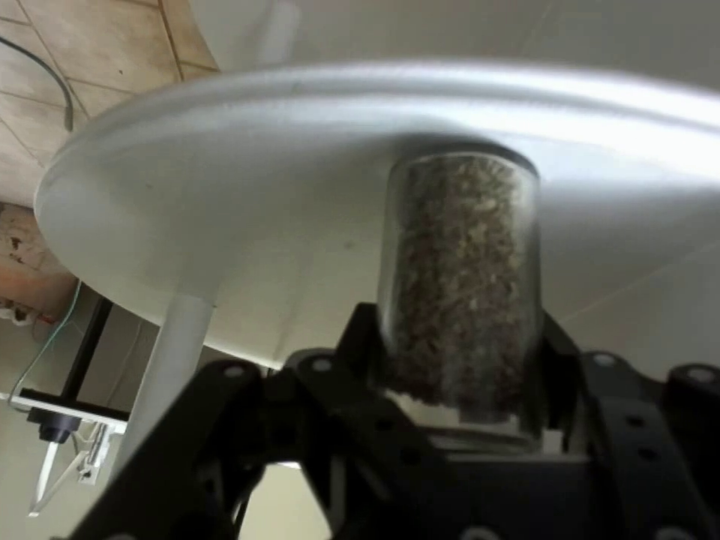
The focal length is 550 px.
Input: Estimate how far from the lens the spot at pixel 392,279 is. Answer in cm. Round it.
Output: 15
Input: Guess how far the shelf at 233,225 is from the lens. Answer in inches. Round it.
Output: 9
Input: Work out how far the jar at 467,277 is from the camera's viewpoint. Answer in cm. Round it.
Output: 14
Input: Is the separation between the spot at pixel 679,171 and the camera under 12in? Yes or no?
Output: yes
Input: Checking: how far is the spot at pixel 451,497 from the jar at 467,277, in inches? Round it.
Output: 3
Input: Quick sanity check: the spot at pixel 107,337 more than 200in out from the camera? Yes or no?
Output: no
